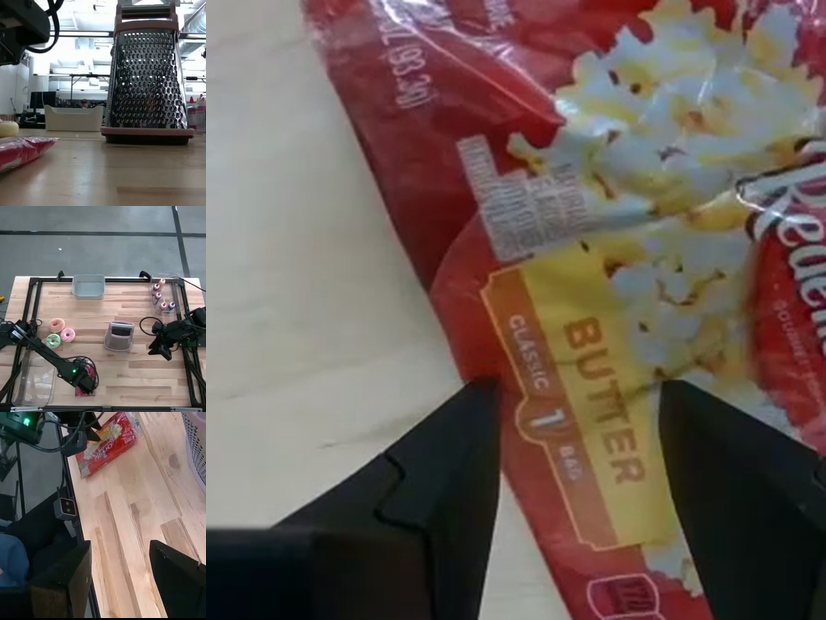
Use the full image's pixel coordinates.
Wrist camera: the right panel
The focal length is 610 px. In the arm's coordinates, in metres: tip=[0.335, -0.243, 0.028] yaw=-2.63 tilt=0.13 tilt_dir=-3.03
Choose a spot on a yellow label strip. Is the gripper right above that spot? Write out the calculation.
Yellow label strip: pixel (579, 365)
Going straight down, the gripper lands at: (579, 408)
Gap right in the picture ≈ -0.002 m
Gap up in the picture ≈ 0.011 m
Picture right, in the arm's axes = (cos(yaw), sin(yaw)) = (cos(-2.63), sin(-2.63)) = (-0.872, -0.490)
Picture up, in the arm's axes = (-sin(yaw), cos(yaw)) = (0.490, -0.872)
Move = gap right * picture right + gap up * picture up = -0.002 * (-0.872, -0.490) + 0.011 * (0.490, -0.872) = (0.007, -0.009) m
Target = tip + move = (0.335, -0.243) + (0.007, -0.009) = (0.342, -0.252) m
Length of the move = sqrt(0.007^2 + (-0.009)^2) = 0.011 m
Lined up (within 0.02 m)? 0.011 < 0.02, so yes
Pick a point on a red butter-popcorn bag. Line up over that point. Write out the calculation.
Red butter-popcorn bag: pixel (763, 205)
Going straight down, the gripper lands at: (579, 408)
Gap right in the picture ≈ 0.025 m
Gap up in the picture ≈ 0.039 m
Picture right, in the arm's axes = (cos(yaw), sin(yaw)) = (cos(-2.63), sin(-2.63)) = (-0.872, -0.490)
Picture up, in the arm's axes = (-sin(yaw), cos(yaw)) = (0.490, -0.872)
Move = gap right * picture right + gap up * picture up = 0.025 * (-0.872, -0.490) + 0.039 * (0.490, -0.872) = (-0.003, -0.046) m
Target = tip + move = (0.335, -0.243) + (-0.003, -0.046) = (0.332, -0.289) m
Length of the move = sqrt((-0.003)^2 + (-0.046)^2) = 0.046 m
Lined up to begin with (within 0.02 m)? 0.046 >= 0.02, so no
